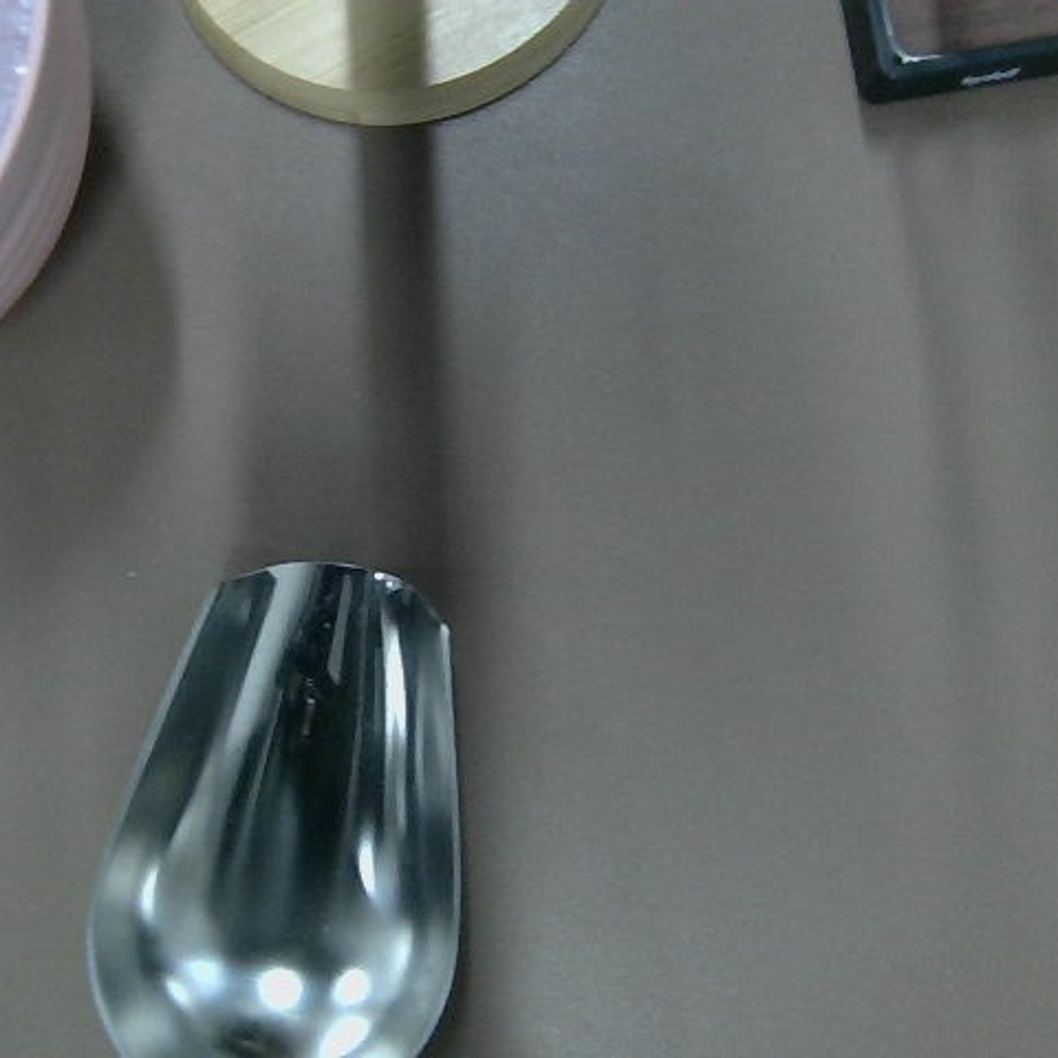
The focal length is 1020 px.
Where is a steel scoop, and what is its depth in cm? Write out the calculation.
Position in the image: (276, 902)
Edge pixels: (124, 811), (457, 811)
Size in pixels = 457 - 124 = 333 px
Actual size: about 9.4 cm
Distance from the camera = focal length * actual size / size in pixels = 1020 * 9.4 / 333 = 28.8 cm
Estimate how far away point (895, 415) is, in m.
0.300
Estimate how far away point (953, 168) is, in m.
0.302
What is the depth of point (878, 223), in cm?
30.3
